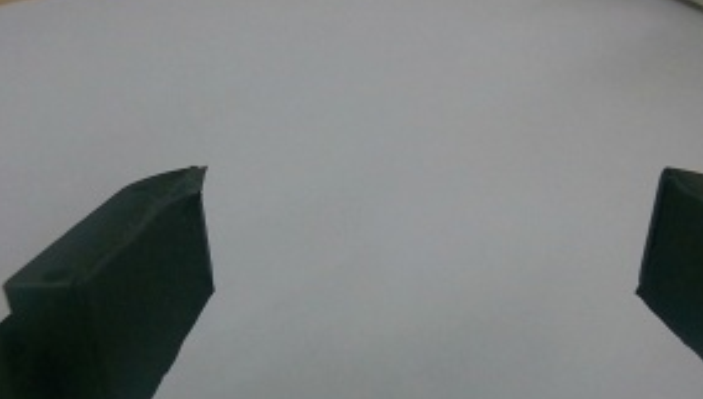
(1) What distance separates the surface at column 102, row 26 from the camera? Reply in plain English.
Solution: Along the camera's viewing axis, the surface at column 102, row 26 is 35.3 cm out.
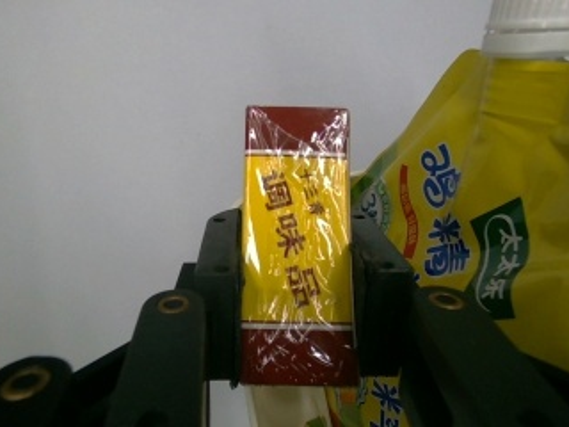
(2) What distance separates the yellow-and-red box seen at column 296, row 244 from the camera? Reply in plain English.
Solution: Along the camera's viewing axis, the yellow-and-red box seen at column 296, row 244 is 9.2 cm out.
